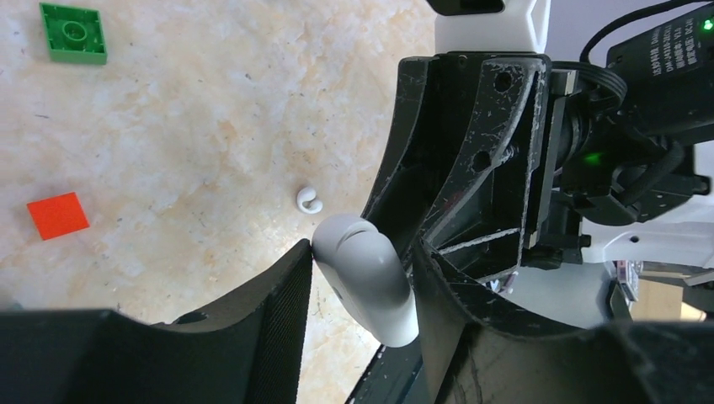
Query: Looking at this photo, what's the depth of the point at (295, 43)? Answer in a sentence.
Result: In this image, the depth of the point at (295, 43) is roughly 37.3cm.
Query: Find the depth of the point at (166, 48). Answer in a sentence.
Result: The distance from the camera to the point at (166, 48) comes out to 29.8cm.
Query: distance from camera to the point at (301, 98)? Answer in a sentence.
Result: From where the picture was taken, the point at (301, 98) is about 37.3cm away.
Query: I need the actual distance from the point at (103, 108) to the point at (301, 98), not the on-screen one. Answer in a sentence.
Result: The segment joining the point at (103, 108) and the point at (301, 98) has a length of 17.1cm.
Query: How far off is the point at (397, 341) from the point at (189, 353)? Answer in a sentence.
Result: The point at (189, 353) and the point at (397, 341) sit about 12.1cm from each other.
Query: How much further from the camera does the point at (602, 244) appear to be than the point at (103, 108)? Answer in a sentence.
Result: From the viewpoint, the point at (602, 244) is farther than the point at (103, 108) by approximately 10.7cm.
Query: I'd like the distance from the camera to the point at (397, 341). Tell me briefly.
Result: Measured from the camera, the point at (397, 341) is 15.4cm away.
